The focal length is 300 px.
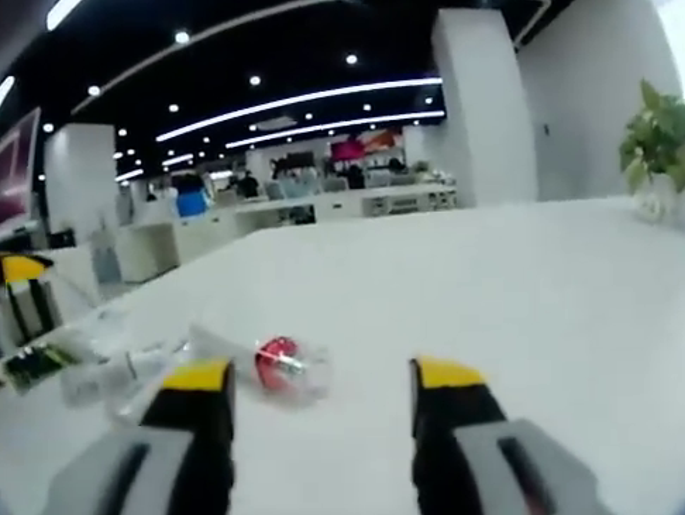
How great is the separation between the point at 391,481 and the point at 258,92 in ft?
17.15

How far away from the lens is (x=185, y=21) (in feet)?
6.38

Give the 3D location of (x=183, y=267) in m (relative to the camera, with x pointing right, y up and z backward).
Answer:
(-0.332, -0.026, -0.558)

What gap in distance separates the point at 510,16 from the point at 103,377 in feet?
12.92

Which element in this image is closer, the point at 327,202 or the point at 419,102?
the point at 327,202

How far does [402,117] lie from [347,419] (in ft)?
15.79

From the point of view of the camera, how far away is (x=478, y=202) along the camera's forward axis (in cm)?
243.2

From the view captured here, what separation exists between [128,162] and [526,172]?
6.19 metres

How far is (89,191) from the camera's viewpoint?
10.249 ft

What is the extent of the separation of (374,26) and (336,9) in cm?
58.8

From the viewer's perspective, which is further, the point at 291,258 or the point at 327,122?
the point at 327,122

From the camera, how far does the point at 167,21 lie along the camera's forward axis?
184.2cm

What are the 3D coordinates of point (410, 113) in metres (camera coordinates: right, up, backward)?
(1.130, 2.274, -4.235)

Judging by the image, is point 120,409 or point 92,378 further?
point 92,378

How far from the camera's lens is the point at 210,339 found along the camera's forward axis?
0.24 metres

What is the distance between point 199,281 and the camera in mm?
461

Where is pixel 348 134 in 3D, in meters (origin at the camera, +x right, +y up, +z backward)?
(0.118, 1.933, -4.381)

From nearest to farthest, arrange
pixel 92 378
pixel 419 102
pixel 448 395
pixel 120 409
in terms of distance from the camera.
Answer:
1. pixel 448 395
2. pixel 120 409
3. pixel 92 378
4. pixel 419 102

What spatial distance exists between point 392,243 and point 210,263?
374 mm

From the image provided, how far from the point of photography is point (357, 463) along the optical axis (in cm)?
13.4

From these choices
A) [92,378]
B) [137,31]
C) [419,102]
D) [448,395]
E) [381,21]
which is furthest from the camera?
[419,102]

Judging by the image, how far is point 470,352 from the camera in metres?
0.22

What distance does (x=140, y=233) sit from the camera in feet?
9.94
